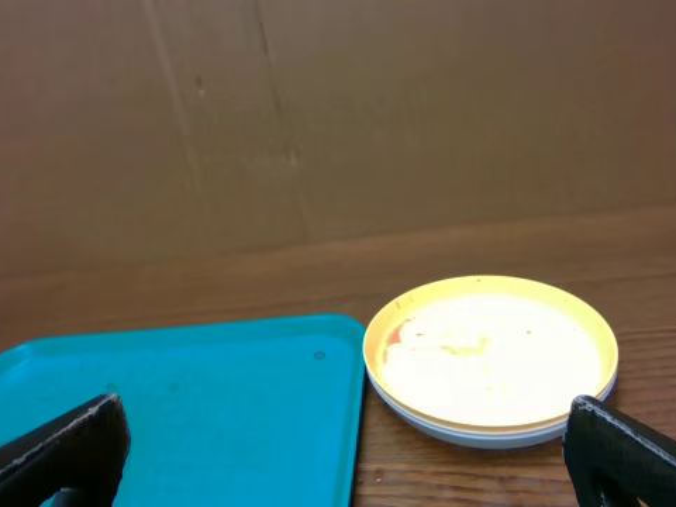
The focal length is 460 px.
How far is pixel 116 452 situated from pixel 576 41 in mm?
585

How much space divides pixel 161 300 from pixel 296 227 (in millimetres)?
208

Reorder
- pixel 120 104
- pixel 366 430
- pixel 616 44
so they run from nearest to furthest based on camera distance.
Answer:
1. pixel 366 430
2. pixel 616 44
3. pixel 120 104

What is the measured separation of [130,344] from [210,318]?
0.086 meters

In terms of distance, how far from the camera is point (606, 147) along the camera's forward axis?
54.6cm

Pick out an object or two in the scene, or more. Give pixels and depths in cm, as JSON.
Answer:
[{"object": "top plate", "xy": [492, 351], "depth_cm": 36.3}]

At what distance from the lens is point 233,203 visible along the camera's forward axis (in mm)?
663

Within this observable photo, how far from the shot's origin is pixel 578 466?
0.089 meters

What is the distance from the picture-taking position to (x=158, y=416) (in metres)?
0.383

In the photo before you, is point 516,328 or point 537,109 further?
point 537,109

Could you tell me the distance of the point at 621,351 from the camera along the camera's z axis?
13.79 inches

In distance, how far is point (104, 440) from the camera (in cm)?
8.7

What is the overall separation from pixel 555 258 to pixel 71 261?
0.724 metres

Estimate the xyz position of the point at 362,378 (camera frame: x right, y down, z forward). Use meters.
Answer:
(0.020, 0.100, 0.368)

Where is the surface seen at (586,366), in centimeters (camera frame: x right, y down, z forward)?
(18.0, 8.2, 32.7)

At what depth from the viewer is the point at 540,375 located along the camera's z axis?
33.2 centimetres

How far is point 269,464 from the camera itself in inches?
12.49
